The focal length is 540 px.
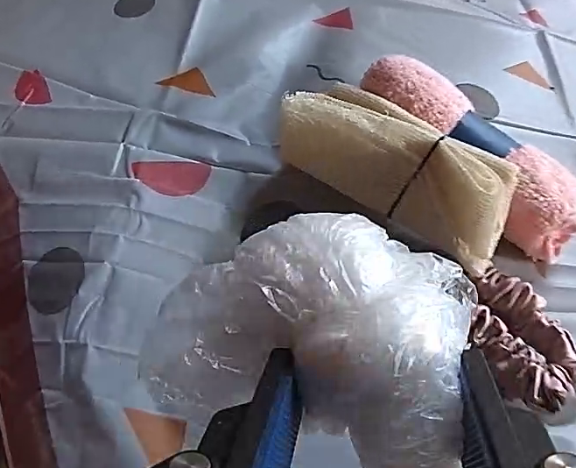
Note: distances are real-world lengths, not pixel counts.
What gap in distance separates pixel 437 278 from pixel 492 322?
102mm

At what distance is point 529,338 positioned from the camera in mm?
204

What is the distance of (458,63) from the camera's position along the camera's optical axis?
12.30 inches

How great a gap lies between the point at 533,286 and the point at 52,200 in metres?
0.229

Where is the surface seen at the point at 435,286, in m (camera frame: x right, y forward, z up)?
(0.032, 0.114, -0.011)

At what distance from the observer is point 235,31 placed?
308 millimetres

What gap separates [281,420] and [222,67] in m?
0.232

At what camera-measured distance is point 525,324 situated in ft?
0.678

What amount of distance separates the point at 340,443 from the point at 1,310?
13.2cm

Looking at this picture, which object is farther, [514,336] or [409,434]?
[514,336]

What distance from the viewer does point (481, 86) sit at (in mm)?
302

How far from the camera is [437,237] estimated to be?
8.42 inches

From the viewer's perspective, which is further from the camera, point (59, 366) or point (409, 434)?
point (59, 366)

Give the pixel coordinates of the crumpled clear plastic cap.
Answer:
(335,310)

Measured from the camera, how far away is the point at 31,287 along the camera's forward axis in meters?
0.216

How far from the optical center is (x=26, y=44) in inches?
11.70

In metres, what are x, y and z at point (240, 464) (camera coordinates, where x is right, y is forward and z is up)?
(-0.008, 0.079, -0.036)

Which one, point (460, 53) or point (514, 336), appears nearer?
point (514, 336)
